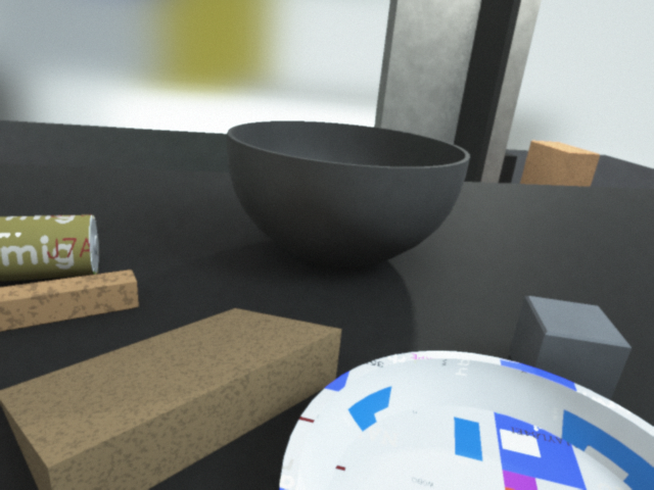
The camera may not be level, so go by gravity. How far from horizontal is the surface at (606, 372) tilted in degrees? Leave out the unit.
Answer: 90
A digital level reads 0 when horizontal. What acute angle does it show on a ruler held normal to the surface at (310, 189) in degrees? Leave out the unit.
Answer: 5
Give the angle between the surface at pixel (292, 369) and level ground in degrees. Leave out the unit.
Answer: 90
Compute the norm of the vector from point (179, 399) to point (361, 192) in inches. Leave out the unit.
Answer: 5.0
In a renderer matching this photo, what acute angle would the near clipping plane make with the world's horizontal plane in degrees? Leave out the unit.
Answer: 68
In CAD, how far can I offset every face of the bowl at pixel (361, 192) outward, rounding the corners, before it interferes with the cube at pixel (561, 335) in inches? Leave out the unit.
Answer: 2.6
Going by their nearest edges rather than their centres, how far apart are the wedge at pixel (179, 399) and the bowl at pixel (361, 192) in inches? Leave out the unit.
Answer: 1.9
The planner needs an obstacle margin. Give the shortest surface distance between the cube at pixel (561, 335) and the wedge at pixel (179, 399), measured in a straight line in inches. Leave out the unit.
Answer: 3.1
